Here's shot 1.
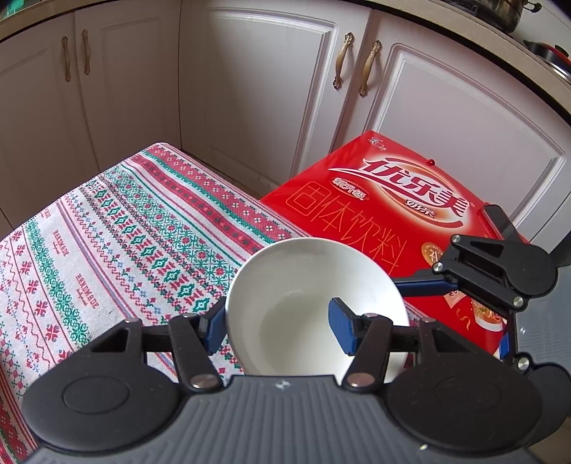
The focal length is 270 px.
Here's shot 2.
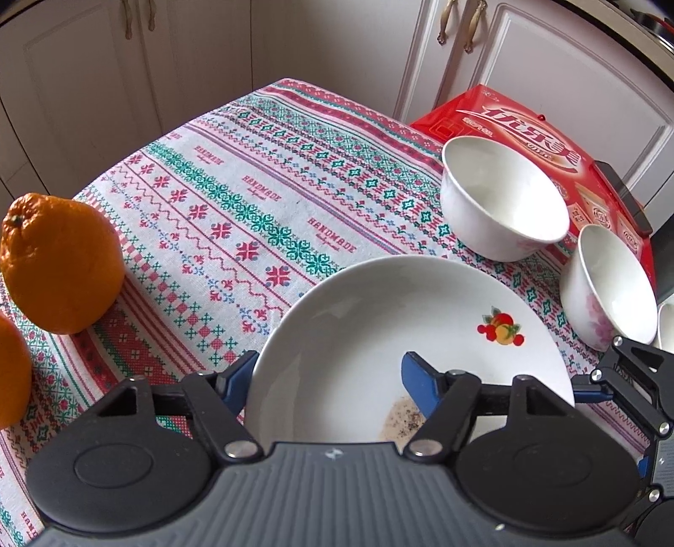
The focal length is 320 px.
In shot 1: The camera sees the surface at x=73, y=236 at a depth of 20.2 centimetres.
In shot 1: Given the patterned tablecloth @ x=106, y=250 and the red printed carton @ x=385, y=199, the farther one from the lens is the red printed carton.
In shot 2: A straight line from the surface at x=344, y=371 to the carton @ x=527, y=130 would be 47.4 centimetres long.
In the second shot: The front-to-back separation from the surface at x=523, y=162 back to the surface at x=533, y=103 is 27.6 centimetres.
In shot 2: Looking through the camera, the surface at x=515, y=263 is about 22.1 centimetres away.
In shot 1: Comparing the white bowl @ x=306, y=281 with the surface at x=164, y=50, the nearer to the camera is the white bowl @ x=306, y=281.
